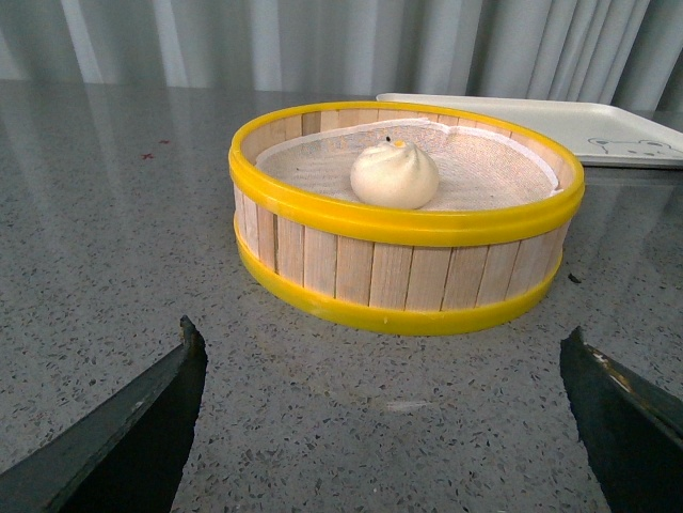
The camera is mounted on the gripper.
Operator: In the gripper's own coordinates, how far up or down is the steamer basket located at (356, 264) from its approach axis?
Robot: 1.2 inches down
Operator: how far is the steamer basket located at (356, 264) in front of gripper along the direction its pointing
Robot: approx. 3.7 inches
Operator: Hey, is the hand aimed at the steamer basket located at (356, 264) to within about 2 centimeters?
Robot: no
